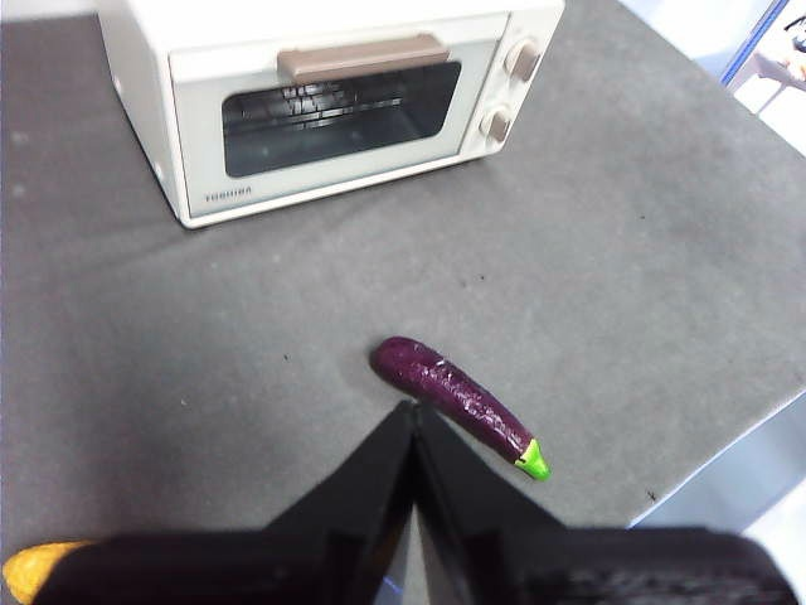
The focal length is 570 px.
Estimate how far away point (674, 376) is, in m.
0.56
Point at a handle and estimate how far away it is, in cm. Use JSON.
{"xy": [370, 57], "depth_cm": 42.1}
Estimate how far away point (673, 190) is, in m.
0.73
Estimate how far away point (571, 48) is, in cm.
87.4
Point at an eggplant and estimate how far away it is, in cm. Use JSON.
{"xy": [401, 359], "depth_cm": 46.6}
